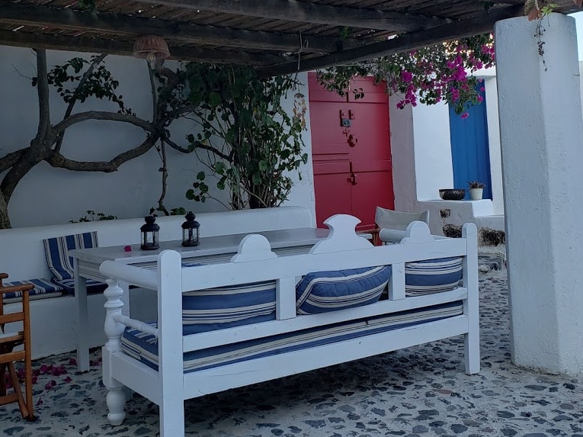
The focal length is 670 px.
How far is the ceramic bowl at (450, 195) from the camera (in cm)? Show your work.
Edge pixels: (439, 194), (465, 194)
Physical size: about 35.3 cm
Size in pixels = 465 - 439 = 26 px
Distance from the camera = focal length * physical size / size in pixels = 670 * 35.3 / 26 = 909.7 cm
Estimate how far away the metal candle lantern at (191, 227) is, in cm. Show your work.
Edge pixels: (190, 211), (190, 246)
Physical size: about 24.5 cm
Size in pixels = 246 - 211 = 35 px
Distance from the camera = focal length * physical size / size in pixels = 670 * 24.5 / 35 = 469.0 cm
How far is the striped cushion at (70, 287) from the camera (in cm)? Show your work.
Edge pixels: (58, 286), (106, 284)
Physical size: about 36.2 cm
Size in pixels = sqrt((106 - 58)^2 + (286 - 284)^2) = 48 px
Distance from the camera = focal length * physical size / size in pixels = 670 * 36.2 / 48 = 505.3 cm
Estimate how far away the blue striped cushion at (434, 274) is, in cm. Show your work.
Edge pixels: (405, 278), (463, 272)
Physical size: about 35.7 cm
Size in pixels = sqrt((463 - 405)^2 + (278 - 272)^2) = 58 px
Distance from the camera = focal length * physical size / size in pixels = 670 * 35.7 / 58 = 412.4 cm
